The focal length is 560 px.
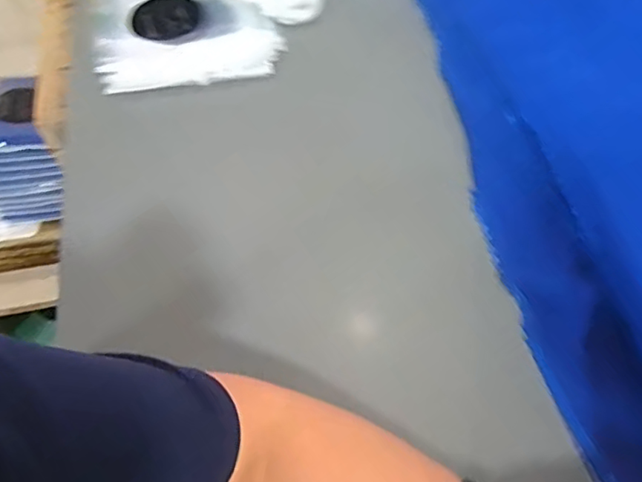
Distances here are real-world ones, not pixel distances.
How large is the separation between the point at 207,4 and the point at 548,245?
1.791ft

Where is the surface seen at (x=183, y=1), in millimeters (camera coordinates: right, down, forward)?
(-194, -340, 781)

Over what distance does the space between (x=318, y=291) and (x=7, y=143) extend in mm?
559

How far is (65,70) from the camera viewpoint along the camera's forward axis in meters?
0.718

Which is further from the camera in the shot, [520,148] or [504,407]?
[520,148]

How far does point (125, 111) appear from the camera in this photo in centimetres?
68.5

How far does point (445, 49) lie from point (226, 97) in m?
0.284

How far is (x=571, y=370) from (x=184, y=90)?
0.528 meters

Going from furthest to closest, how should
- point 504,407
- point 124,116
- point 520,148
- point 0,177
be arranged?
point 0,177 → point 124,116 → point 520,148 → point 504,407

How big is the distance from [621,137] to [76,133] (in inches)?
23.96

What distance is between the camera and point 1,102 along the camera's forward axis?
86.0cm

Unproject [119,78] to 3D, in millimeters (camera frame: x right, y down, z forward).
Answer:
(-244, -199, 677)

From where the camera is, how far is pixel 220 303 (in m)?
0.538

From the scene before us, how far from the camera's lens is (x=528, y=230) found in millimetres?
527

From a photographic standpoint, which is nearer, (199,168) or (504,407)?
(504,407)

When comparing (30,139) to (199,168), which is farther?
(30,139)

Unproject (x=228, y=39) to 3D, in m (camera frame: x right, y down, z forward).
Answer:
(-0.120, -0.263, 0.720)

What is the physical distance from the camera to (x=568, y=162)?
532 mm

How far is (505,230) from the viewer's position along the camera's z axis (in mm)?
545

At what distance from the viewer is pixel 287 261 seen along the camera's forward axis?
555 mm

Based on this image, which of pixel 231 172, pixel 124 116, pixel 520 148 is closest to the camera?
pixel 520 148

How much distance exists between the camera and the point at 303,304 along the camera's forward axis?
0.556 metres

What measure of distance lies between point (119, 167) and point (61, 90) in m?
0.116
